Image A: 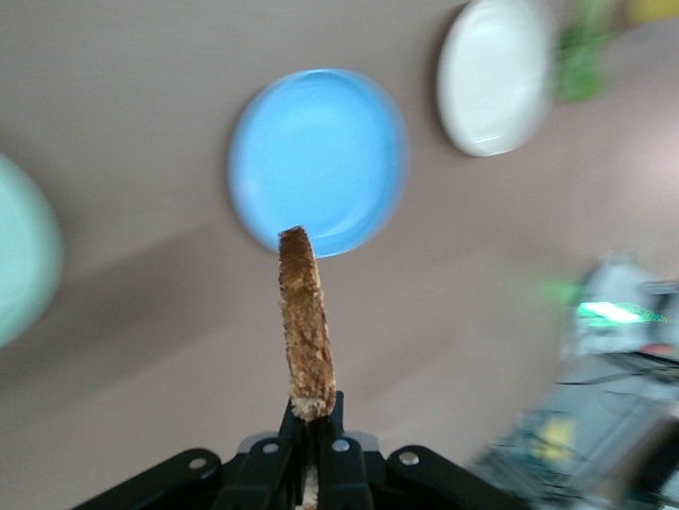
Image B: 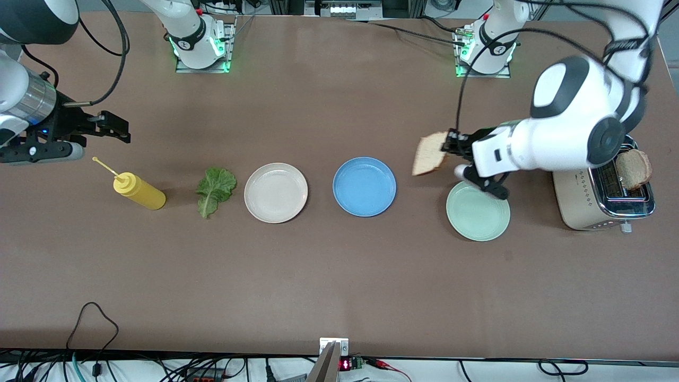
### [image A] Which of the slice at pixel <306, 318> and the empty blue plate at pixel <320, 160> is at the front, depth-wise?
slice

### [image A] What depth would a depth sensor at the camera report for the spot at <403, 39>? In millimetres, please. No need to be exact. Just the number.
478

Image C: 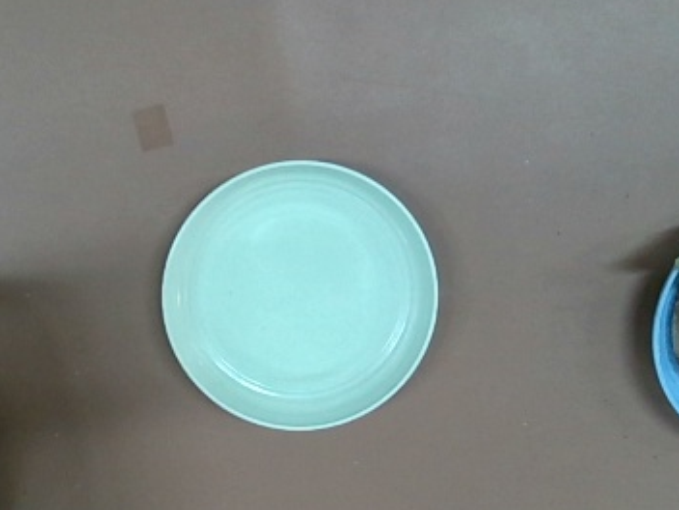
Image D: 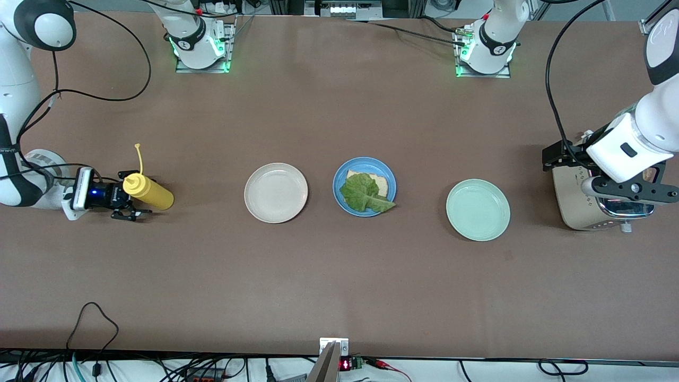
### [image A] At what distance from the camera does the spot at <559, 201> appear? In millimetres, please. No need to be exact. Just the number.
770

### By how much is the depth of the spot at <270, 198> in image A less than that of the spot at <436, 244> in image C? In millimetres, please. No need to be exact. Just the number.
131

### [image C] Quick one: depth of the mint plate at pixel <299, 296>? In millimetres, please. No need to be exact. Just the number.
558

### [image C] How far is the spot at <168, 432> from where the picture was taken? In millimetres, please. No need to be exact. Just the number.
571

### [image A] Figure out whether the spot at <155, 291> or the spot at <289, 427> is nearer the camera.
spot at <289, 427>

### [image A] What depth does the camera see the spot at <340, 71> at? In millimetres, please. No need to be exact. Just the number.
445

